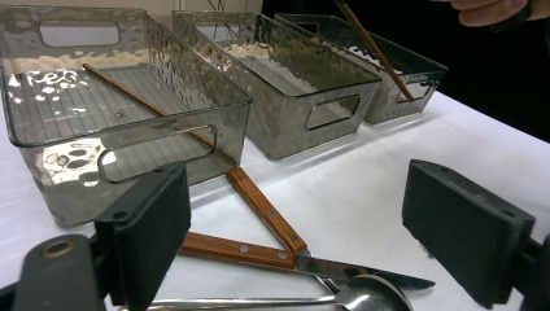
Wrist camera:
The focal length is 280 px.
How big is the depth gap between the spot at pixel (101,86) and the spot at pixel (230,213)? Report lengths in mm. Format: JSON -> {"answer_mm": 111}
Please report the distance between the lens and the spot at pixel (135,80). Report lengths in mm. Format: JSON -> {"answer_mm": 370}
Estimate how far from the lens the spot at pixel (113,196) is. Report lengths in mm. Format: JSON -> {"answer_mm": 198}
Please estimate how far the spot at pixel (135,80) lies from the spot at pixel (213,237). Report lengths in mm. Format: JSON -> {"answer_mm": 270}
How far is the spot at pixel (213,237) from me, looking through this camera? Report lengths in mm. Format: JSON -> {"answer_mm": 201}
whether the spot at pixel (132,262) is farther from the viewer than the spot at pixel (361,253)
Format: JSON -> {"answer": false}
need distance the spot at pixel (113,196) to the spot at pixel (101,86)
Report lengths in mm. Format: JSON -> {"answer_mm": 211}
